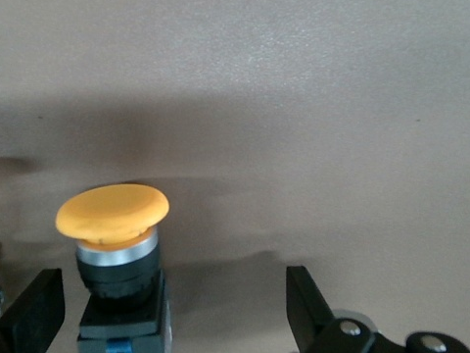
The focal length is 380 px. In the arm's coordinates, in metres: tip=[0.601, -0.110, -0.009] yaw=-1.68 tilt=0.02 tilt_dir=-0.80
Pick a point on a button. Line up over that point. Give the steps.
Button: at (112, 214)
Going straight down, the gripper lands at: (175, 273)
Offset right in the image ≈ -0.019 m
Offset up in the image ≈ 0.036 m
Image right, in the arm's axes = (cos(yaw), sin(yaw)) = (cos(-1.68), sin(-1.68)) = (-0.109, -0.994)
Image up, in the arm's axes = (-sin(yaw), cos(yaw)) = (0.994, -0.109)
Move = offset right × image right + offset up × image up = -0.019 × (-0.109, -0.994) + 0.036 × (0.994, -0.109) = (0.038, 0.015) m
Target = tip + move = (0.601, -0.110) + (0.038, 0.015) = (0.639, -0.095) m
Length of the move = √(0.038² + 0.015²) = 0.041 m
Already lined up (within 0.02 m)? 0.041 ≥ 0.02, so no
